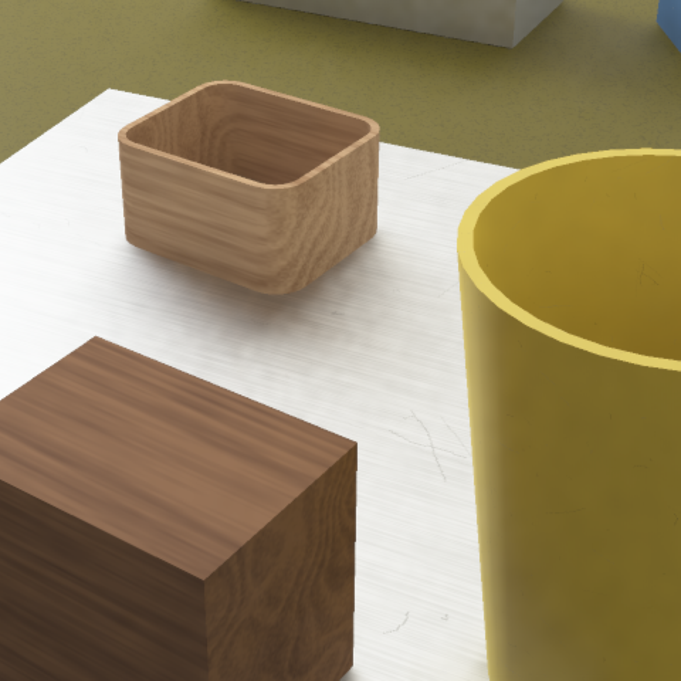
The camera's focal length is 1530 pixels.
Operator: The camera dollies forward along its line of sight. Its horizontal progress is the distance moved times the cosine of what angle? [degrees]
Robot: 33°
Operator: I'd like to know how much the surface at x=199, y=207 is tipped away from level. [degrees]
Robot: 90°
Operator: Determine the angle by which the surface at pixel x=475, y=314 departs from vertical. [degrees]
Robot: 7°
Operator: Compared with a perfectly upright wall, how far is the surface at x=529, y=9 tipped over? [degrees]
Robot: 0°
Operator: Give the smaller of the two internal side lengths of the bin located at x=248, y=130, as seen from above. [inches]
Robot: 2.2 inches
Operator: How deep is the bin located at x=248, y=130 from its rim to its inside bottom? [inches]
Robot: 1.4 inches
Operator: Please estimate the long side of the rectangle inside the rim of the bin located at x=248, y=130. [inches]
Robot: 2.7 inches
